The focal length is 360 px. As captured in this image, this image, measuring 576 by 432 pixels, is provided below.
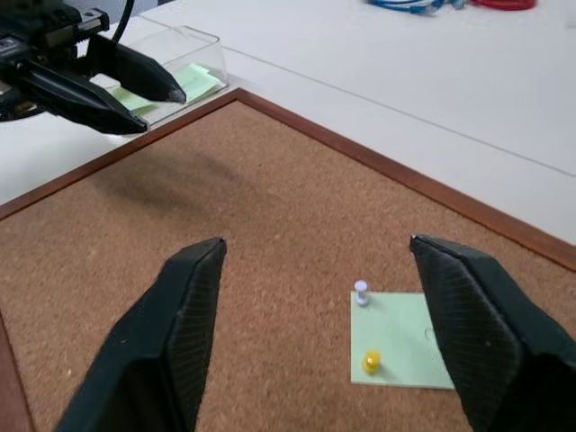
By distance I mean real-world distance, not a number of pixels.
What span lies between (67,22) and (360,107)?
0.264 m

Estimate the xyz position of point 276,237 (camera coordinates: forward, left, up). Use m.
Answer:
(0.233, 0.004, -0.013)

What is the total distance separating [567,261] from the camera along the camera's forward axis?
0.648 ft

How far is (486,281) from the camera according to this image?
70 mm

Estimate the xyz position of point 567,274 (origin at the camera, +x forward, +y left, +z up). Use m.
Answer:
(0.193, -0.157, -0.031)

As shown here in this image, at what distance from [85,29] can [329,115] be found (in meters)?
0.225

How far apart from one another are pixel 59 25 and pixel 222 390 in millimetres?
243

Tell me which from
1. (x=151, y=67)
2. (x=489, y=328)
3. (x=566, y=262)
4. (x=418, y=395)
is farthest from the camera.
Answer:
(x=151, y=67)

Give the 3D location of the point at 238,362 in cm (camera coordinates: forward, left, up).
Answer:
(17.8, 2.2, -7.3)

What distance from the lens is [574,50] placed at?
40.1 cm

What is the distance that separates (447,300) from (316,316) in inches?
4.62

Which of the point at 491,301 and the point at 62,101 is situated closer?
the point at 491,301

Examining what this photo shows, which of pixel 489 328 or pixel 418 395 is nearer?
pixel 489 328

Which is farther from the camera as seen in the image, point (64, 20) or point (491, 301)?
point (64, 20)

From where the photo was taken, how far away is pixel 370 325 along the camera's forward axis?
0.184 meters

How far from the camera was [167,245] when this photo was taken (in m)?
0.238

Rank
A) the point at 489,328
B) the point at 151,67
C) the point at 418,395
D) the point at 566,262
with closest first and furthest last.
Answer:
the point at 489,328, the point at 418,395, the point at 566,262, the point at 151,67

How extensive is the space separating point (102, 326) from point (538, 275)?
9.76 inches

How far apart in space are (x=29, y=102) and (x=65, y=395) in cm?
18.4

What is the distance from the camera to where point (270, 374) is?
0.565 ft

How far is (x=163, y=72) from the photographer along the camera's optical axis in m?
0.254

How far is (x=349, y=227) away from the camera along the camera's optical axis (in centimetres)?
23.3

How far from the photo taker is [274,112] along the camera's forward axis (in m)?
0.344
